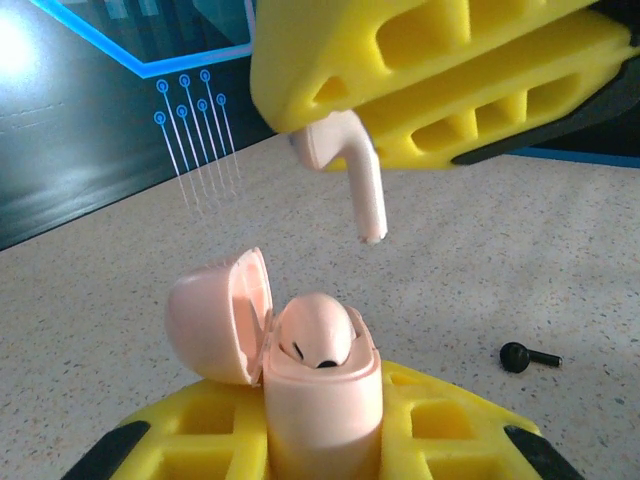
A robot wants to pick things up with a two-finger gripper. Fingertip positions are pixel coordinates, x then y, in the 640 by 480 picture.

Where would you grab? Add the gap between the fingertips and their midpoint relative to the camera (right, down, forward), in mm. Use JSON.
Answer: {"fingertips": [[503, 329], [536, 401]], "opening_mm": 52, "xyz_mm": [113, 70, 220]}

